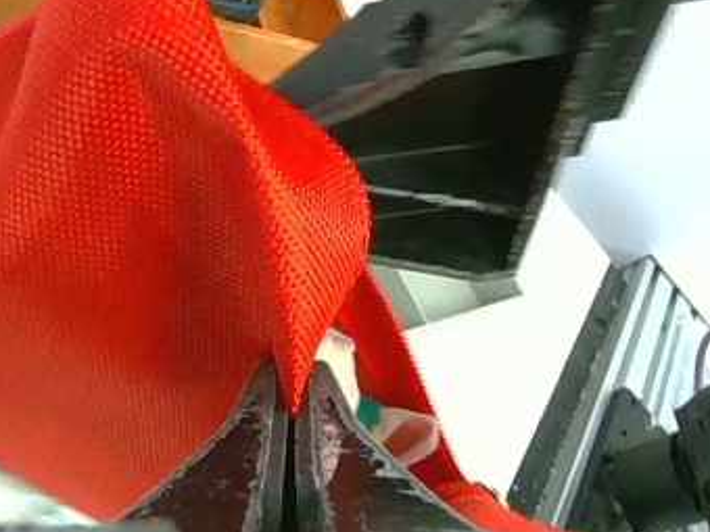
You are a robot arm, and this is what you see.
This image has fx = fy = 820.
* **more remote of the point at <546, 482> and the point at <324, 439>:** the point at <546, 482>
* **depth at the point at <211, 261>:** 13.3 cm
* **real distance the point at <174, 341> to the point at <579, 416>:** 55.3 cm
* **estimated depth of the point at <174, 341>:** 14.5 cm
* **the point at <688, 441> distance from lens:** 54.9 cm
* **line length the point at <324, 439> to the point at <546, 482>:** 52.0 cm
